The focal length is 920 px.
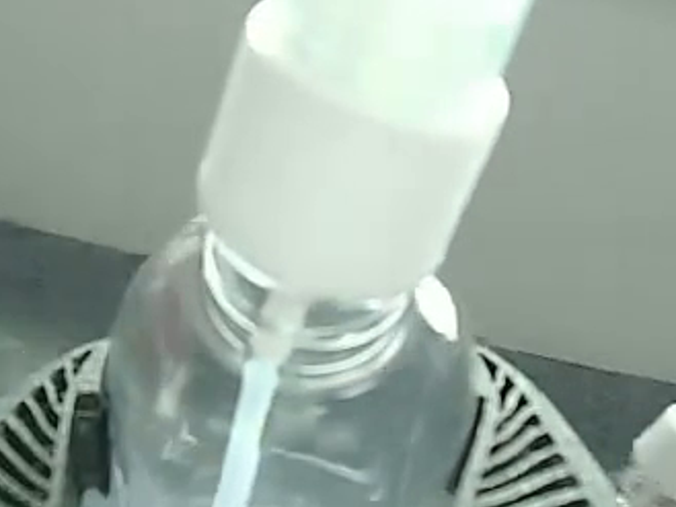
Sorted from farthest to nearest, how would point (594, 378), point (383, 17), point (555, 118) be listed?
point (594, 378) → point (555, 118) → point (383, 17)

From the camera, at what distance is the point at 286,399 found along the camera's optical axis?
0.328ft

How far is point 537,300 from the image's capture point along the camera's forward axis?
525 mm

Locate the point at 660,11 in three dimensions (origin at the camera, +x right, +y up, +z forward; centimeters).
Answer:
(15.1, 11.4, 44.7)

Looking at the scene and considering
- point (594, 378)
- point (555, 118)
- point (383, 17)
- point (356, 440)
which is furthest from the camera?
point (594, 378)

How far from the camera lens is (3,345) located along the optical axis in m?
0.451

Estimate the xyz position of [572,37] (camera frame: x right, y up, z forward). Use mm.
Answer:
(114, 106, 460)

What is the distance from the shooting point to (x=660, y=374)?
0.532 metres

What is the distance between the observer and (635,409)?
1.658 ft

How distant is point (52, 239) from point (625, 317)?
1.085 feet

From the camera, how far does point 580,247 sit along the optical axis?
50.8cm

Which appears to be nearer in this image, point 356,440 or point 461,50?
point 461,50

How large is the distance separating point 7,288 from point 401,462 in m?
0.433

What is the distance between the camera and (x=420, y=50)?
0.256ft

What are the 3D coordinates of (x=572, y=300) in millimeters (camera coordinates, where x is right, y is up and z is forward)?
(126, -25, 521)

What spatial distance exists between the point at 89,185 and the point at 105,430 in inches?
17.86

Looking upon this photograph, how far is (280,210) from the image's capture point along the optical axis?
0.290 ft

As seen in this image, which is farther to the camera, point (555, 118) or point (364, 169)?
point (555, 118)

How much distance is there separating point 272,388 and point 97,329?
15.69 inches

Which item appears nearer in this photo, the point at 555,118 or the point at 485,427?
the point at 485,427

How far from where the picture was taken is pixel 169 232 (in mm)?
547

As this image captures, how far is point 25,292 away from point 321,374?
1.415 ft

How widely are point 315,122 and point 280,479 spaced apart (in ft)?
0.141
